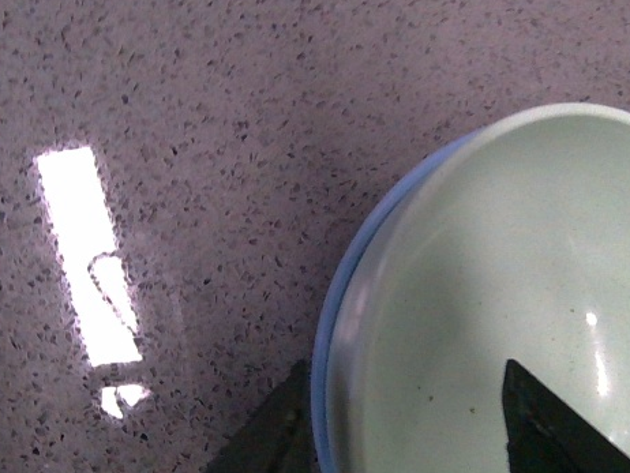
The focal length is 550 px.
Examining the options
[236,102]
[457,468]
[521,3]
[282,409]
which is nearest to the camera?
[282,409]

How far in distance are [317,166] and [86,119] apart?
0.07 meters

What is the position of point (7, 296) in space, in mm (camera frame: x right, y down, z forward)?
(-86, 17, 157)

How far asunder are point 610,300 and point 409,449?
0.08 meters

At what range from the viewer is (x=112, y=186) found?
16.6 centimetres

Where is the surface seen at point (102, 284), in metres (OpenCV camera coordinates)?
(-0.062, 0.014, 0.163)

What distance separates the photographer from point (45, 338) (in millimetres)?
158

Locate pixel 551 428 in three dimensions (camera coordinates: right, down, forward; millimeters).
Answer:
(35, 28, 77)

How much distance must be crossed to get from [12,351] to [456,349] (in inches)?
5.03

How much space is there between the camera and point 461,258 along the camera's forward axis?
159 mm

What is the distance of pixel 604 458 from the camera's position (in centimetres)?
7.0

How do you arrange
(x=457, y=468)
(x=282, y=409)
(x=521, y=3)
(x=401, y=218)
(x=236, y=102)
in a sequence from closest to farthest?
(x=282, y=409), (x=401, y=218), (x=457, y=468), (x=236, y=102), (x=521, y=3)

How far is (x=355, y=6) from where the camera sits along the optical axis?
188 millimetres

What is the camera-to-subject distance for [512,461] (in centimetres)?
9.2

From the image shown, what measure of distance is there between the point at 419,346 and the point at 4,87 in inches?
5.59

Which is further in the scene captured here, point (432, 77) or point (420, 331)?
point (432, 77)

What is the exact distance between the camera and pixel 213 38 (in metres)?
0.18

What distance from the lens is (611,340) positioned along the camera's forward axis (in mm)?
166

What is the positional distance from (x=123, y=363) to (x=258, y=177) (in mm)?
69

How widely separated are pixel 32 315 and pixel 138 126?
0.207ft

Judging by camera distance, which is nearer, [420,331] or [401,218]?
[401,218]

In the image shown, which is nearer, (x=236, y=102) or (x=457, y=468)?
(x=457, y=468)

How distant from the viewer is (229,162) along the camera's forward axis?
0.17 m
